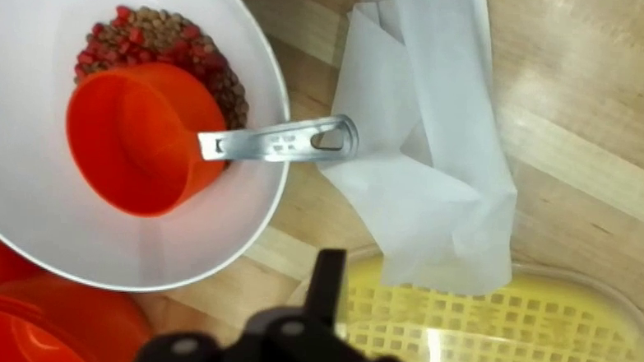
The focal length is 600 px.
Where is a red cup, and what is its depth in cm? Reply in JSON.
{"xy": [143, 107], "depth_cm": 32.1}
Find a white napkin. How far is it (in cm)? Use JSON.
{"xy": [424, 183], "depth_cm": 33.0}
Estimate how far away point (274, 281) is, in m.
0.381
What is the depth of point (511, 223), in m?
0.338
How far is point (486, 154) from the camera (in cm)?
32.3
